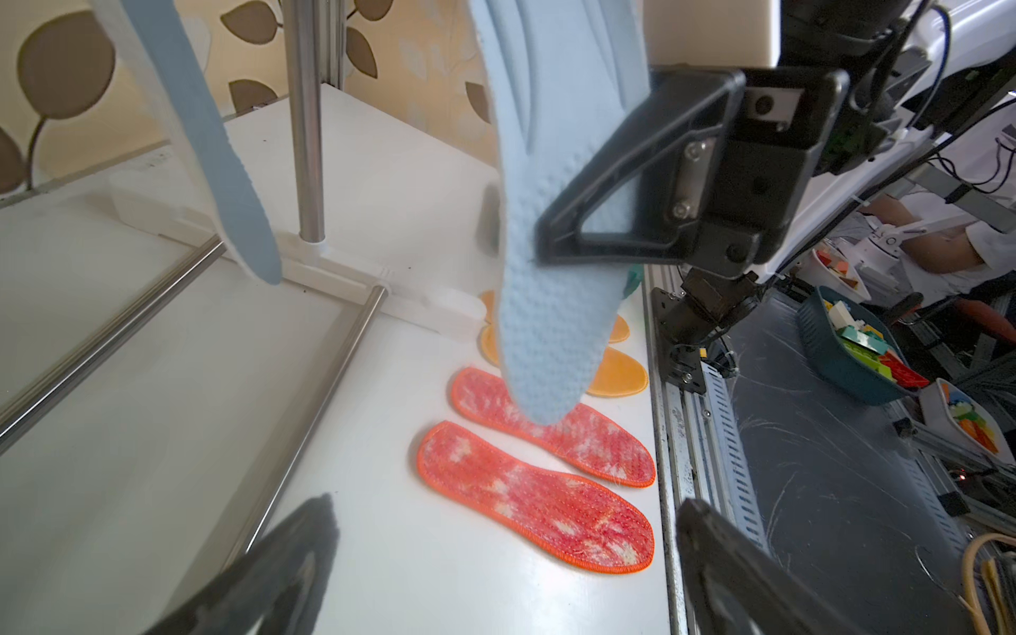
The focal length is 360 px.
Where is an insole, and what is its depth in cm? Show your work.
Location: (566, 512)
Edge pixels: (420, 446), (652, 556)
Apparent size = sqrt((652 - 420)^2 + (556 - 446)^2) = 257 px
True size: about 23.8 cm
Depth = focal length * true size / apparent size = 360 * 23.8 / 257 = 33.3 cm
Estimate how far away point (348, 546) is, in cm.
26.5
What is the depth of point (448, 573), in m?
0.276
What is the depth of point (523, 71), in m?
0.103
